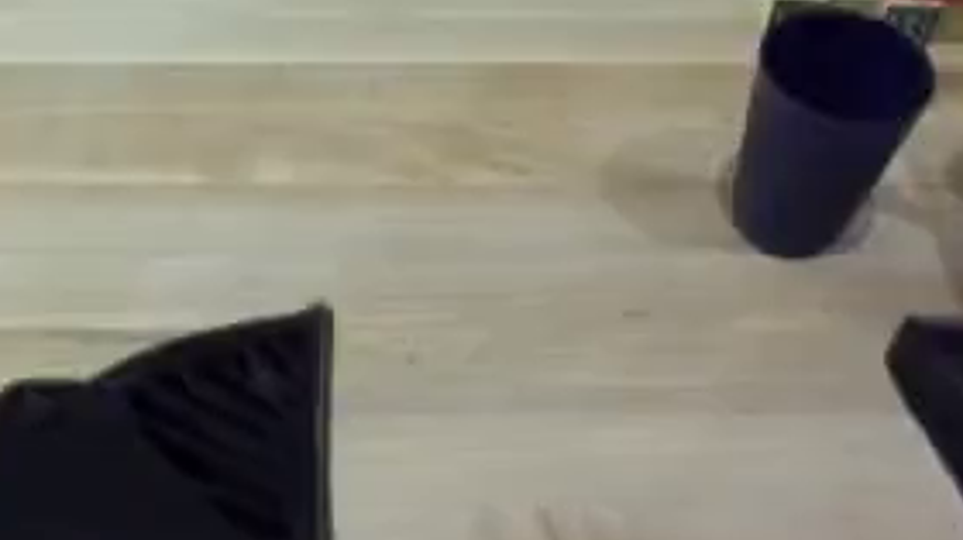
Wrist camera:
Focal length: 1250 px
What gripper opening do I need for the dark navy cup, in millimetres? No need to be exact.
66 mm.
How far does the dark navy cup extend at its longest, in millimetres? No need to be exact.
113 mm.
Camera-to-dark navy cup range, in millimetres? No need to be exact.
583 mm.
